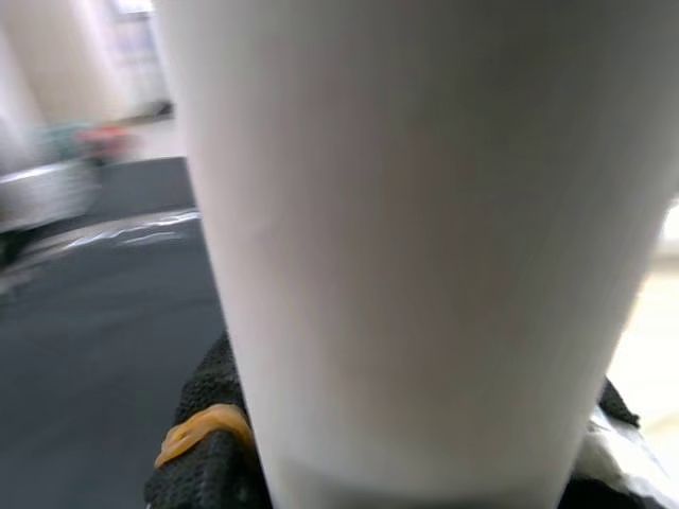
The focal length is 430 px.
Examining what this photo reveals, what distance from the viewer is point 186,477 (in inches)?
2.38

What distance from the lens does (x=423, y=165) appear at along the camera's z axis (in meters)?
0.04

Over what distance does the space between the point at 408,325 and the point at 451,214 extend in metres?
0.01

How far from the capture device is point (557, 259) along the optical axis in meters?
0.04

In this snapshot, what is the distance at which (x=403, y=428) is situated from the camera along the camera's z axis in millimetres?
57

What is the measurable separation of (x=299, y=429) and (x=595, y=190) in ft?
0.16

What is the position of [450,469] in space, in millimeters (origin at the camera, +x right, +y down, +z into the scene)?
(16, 32, 61)

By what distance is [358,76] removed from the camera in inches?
1.48

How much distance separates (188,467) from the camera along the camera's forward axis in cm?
6.1

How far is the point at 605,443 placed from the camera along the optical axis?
2.53 inches

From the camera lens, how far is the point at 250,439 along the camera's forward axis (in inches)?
2.53

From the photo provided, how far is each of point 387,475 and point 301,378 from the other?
21 millimetres

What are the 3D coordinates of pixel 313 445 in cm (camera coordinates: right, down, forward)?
(-0.4, 2.8, 6.1)

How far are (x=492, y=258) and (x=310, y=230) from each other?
0.76 inches

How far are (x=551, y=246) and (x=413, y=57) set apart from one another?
0.02 meters

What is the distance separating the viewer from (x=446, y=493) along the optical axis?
0.06 meters

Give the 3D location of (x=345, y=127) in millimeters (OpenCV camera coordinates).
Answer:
(0, -12, 39)
